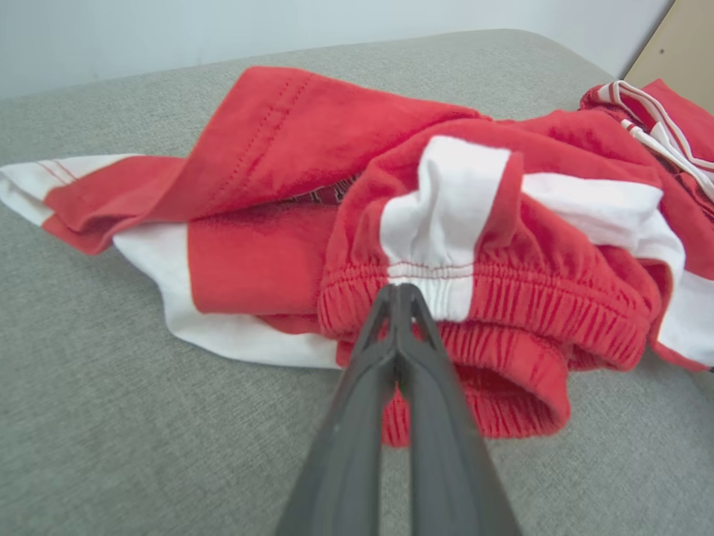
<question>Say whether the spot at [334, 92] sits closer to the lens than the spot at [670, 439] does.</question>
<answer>Yes.</answer>
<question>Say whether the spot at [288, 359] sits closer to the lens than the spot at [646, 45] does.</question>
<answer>Yes.</answer>
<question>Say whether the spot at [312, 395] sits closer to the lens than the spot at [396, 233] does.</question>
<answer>No.</answer>
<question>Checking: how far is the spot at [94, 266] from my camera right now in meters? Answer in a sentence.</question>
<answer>From the viewpoint of this photo, the spot at [94, 266] is 0.148 m away.</answer>
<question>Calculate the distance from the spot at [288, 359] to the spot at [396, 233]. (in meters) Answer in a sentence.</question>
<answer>The distance separating the spot at [288, 359] and the spot at [396, 233] is roughly 0.064 m.</answer>
